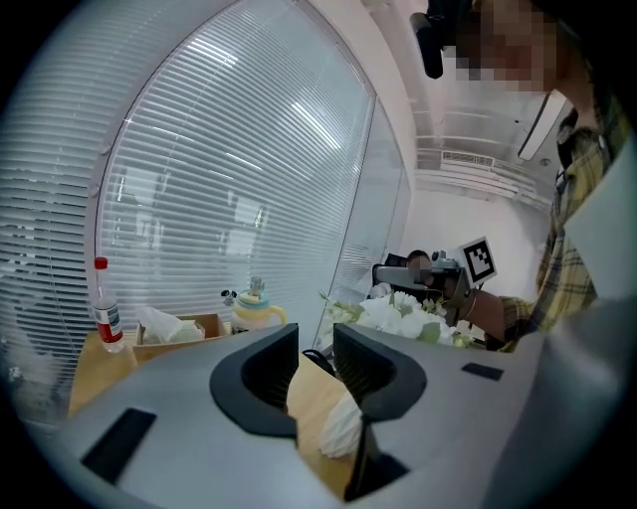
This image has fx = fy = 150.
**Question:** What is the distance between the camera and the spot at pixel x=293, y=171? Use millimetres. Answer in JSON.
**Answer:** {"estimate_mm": 559}

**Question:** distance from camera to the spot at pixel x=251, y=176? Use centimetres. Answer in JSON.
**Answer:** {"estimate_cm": 44.4}

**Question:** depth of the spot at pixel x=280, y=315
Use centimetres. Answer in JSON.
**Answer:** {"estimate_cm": 44.8}

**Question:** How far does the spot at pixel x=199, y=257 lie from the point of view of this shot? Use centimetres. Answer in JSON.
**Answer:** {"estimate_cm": 38.7}

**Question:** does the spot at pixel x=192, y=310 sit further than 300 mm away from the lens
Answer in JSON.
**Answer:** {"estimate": true}

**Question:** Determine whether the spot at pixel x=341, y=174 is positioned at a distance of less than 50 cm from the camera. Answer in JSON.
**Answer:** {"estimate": false}

